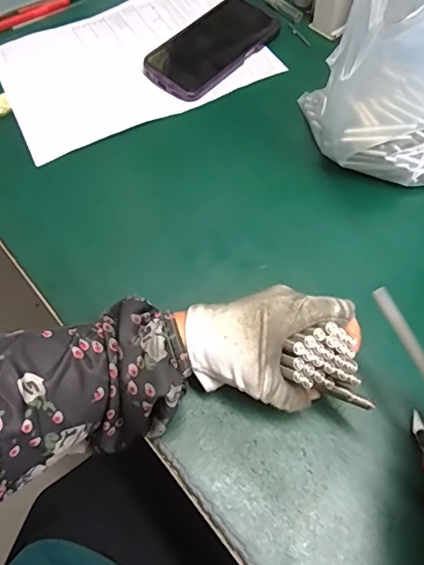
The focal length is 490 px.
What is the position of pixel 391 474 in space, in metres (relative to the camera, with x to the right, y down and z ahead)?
(0.120, 0.128, 0.336)

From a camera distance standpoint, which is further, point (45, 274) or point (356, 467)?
point (45, 274)

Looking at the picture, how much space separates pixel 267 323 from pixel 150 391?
0.284ft

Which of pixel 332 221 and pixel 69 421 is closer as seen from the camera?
pixel 69 421

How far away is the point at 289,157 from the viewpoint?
479 millimetres

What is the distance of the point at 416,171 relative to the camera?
0.430 m

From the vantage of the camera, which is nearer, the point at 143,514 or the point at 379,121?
the point at 379,121

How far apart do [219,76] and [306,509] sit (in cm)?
43.2

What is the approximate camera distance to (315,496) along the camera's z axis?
0.331m

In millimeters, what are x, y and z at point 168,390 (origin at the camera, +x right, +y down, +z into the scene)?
(-27, 68, 313)

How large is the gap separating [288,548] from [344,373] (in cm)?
11.5

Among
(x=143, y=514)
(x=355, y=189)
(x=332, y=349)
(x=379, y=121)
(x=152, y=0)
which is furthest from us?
(x=152, y=0)

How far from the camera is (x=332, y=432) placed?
352mm

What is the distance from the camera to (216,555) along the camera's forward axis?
512mm

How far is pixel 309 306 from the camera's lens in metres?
0.320

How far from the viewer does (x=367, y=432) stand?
35.1 centimetres

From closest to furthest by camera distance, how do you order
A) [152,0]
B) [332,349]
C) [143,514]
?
[332,349]
[143,514]
[152,0]

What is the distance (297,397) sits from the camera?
0.328 meters

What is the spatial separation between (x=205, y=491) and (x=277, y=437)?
0.061 meters

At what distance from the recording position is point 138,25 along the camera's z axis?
0.582 metres

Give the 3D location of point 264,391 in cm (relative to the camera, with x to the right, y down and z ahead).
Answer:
(3.4, 7.1, 32.4)

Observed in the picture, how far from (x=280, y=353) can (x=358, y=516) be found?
0.378 feet

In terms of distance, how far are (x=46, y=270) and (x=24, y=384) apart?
0.141 m
